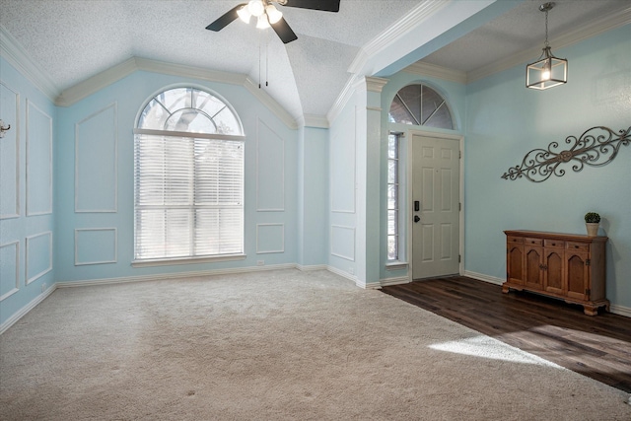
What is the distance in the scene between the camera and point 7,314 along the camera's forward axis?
3.23m

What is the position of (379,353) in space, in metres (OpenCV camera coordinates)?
(0.48, 1.09, 2.65)

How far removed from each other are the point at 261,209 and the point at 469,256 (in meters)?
3.39

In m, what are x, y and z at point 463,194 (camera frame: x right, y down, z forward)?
(2.34, -0.25, 5.50)

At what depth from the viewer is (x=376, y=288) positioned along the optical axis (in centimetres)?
466

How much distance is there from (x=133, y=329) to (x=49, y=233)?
7.20ft

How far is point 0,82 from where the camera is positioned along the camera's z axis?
312 centimetres

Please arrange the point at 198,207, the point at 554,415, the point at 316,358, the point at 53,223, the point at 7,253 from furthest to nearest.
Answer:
the point at 198,207
the point at 53,223
the point at 7,253
the point at 316,358
the point at 554,415

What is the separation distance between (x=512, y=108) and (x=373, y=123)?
6.41 feet

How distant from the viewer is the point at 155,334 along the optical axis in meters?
3.03

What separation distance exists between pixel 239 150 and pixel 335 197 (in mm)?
1742

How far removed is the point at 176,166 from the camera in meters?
5.24

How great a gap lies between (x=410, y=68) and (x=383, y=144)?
1211 millimetres

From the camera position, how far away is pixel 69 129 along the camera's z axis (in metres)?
4.65

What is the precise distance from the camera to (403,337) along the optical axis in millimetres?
2957

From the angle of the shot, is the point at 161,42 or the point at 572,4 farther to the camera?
the point at 161,42

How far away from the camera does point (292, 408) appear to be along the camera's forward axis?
1945 mm

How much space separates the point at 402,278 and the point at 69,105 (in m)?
5.13

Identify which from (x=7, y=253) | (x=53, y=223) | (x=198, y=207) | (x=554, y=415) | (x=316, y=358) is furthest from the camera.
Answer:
(x=198, y=207)

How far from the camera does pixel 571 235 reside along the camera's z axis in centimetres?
386

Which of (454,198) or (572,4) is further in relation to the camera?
(454,198)

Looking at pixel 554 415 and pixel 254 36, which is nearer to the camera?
pixel 554 415

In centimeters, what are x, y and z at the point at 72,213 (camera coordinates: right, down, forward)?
(-326, 4, 468)
